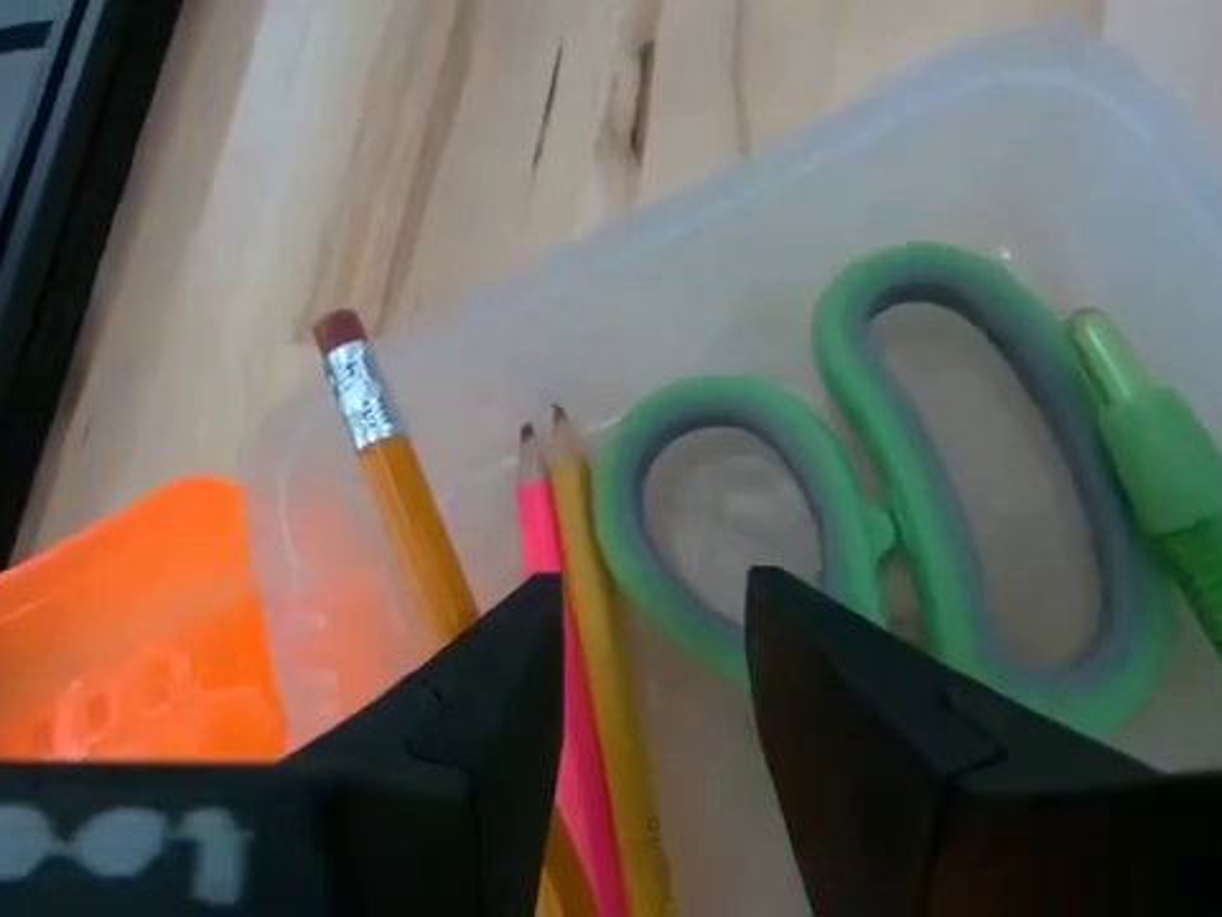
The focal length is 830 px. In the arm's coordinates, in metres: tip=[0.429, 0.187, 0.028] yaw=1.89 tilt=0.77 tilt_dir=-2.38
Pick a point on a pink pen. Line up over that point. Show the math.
Pink pen: at (584, 790)
Where the gripper would land: (691, 625)
Error right in the picture: about -0.017 m
Error up in the picture: about -0.024 m
Picture right, in the arm's axes = (cos(yaw), sin(yaw)) = (cos(1.89), sin(1.89)) = (-0.314, 0.949)
Picture up, in the arm's axes = (-sin(yaw), cos(yaw)) = (-0.949, -0.314)
Move = error right * picture right + error up * picture up = -0.017 * (-0.314, 0.949) + (-0.024) * (-0.949, -0.314) = (0.028, -0.009) m
Goal = tip + move = (0.429, 0.187) + (0.028, -0.009) = (0.457, 0.178) m
Distance to move = sqrt(0.028^2 + (-0.009)^2) = 0.029 m
Lined up before the move (within 0.02 m)? 0.029 >= 0.02, so no
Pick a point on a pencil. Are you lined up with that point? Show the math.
Pencil: at (589, 594)
Where the gripper would land: (691, 625)
Error right in the picture: about -0.016 m
Error up in the picture: about 0.005 m
Picture right, in the arm's axes = (cos(yaw), sin(yaw)) = (cos(1.89), sin(1.89)) = (-0.314, 0.949)
Picture up, in the arm's axes = (-sin(yaw), cos(yaw)) = (-0.949, -0.314)
Move = error right * picture right + error up * picture up = -0.016 * (-0.314, 0.949) + 0.005 * (-0.949, -0.314) = (0.000, -0.017) m
Goal = tip + move = (0.429, 0.187) + (0.000, -0.017) = (0.429, 0.170) m
Distance to move = sqrt(0.000^2 + (-0.017)^2) = 0.017 m
Lined up (within 0.02 m)? 0.017 < 0.02, so yes
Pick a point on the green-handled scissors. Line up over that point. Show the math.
Green-handled scissors: at (1093, 691)
Where the gripper would land: (691, 625)
Error right in the picture: about 0.051 m
Error up in the picture: about -0.012 m
Picture right, in the arm's axes = (cos(yaw), sin(yaw)) = (cos(1.89), sin(1.89)) = (-0.314, 0.949)
Picture up, in the arm's axes = (-sin(yaw), cos(yaw)) = (-0.949, -0.314)
Move = error right * picture right + error up * picture up = 0.051 * (-0.314, 0.949) + (-0.012) * (-0.949, -0.314) = (-0.005, 0.052) m
Goal = tip + move = (0.429, 0.187) + (-0.005, 0.052) = (0.424, 0.239) m
Distance to move = sqrt((-0.005)^2 + 0.052^2) = 0.052 m
Lined up before the move (within 0.02 m)? 0.052 >= 0.02, so no
